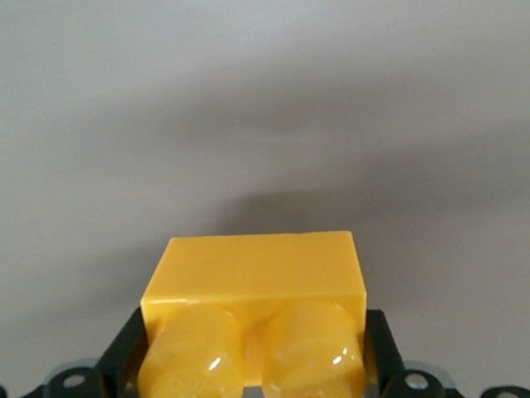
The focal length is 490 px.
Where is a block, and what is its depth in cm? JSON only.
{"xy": [263, 310], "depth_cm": 13.2}
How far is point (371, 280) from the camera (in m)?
0.25
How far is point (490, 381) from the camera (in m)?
0.27
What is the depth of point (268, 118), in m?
0.23
